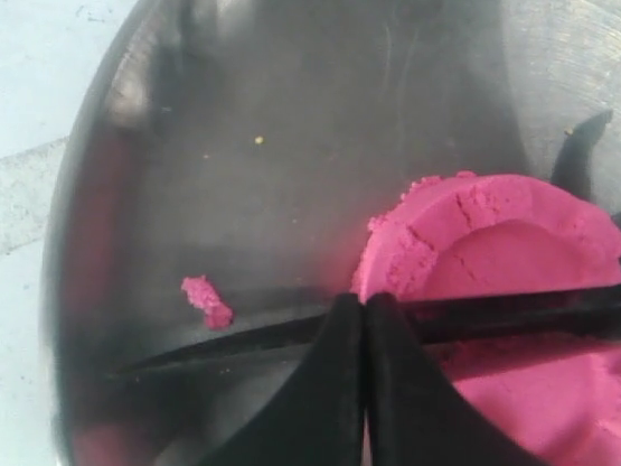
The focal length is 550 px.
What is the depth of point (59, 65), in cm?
13.6
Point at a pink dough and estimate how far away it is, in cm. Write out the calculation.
Location: (203, 296)
Opposite edges: (187, 276), (225, 326)
Apparent size = √((225 - 187)² + (326 - 276)²) = 63 px
Real size ≈ 1.5 cm
Depth = focal length × real size / apparent size = 550 × 1.5 / 63 = 13.1 cm
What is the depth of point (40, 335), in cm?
12.5
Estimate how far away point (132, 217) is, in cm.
12.9
